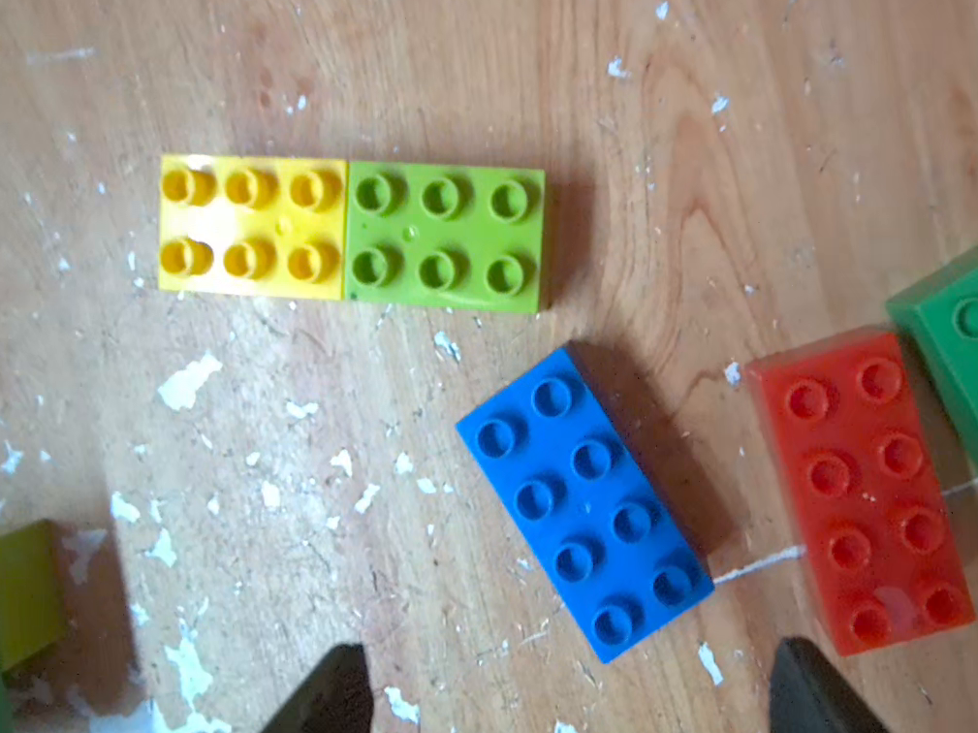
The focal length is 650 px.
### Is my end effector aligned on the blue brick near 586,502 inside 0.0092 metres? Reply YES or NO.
NO

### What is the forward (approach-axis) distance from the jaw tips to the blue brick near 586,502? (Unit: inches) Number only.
2

